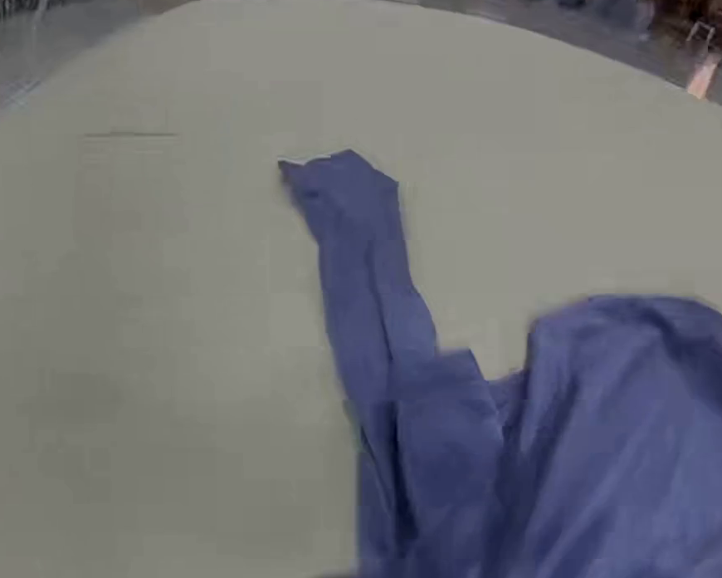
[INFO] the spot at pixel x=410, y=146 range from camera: 52.7 cm
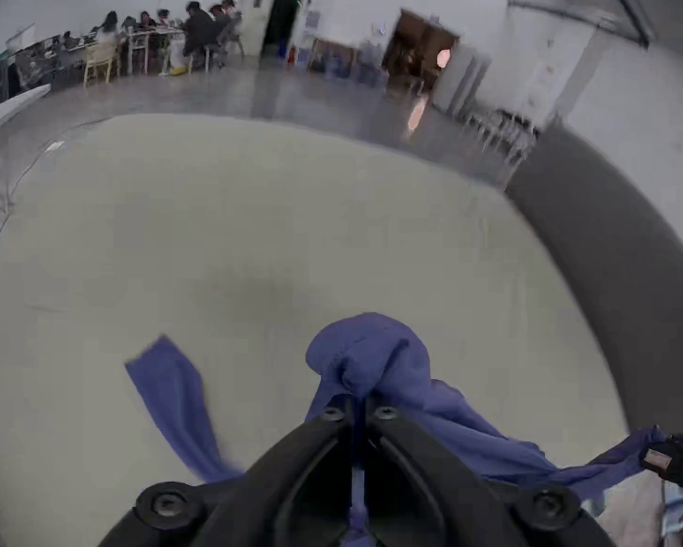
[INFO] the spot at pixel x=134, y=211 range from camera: 48.4 cm
